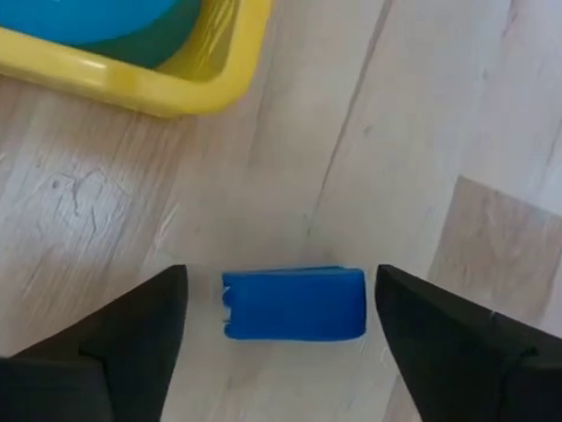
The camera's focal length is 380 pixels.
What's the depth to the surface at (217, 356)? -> Approximately 4.4 in.
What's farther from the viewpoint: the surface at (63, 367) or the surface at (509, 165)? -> The surface at (509, 165), it's more distant.
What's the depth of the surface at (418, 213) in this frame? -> About 5.0 in.
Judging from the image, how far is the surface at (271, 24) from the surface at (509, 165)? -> Best guess: 3.7 in.
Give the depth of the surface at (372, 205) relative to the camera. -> Maybe 4.9 in.
